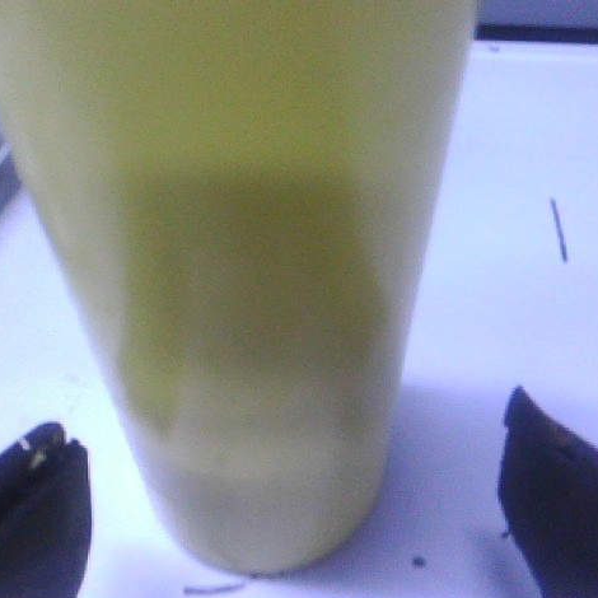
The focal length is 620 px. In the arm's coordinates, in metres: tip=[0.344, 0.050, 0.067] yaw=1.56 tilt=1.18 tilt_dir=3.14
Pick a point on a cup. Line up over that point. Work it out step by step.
Cup: pixel (228, 159)
Going straight down, the gripper lands at: (293, 462)
Gap right in the image ~ -0.006 m
Gap up in the image ~ -0.001 m
Image right, in the arm's axes = (cos(yaw), sin(yaw)) = (cos(1.56), sin(1.56)) = (0.011, 1.000)
Image up, in the arm's axes = (-sin(yaw), cos(yaw)) = (-1.000, 0.011)
Move = gap right * image right + gap up * image up = -0.006 * (0.011, 1.000) + (-0.001) * (-1.000, 0.011) = (0.001, -0.006) m
New position = tip + move = (0.344, 0.050) + (0.001, -0.006) = (0.345, 0.044) m
Distance to move = sqrt(0.001**2 + (-0.006)**2) = 0.006 m
Lined up to begin with (within 0.02 m)? 0.006 < 0.02, so yes
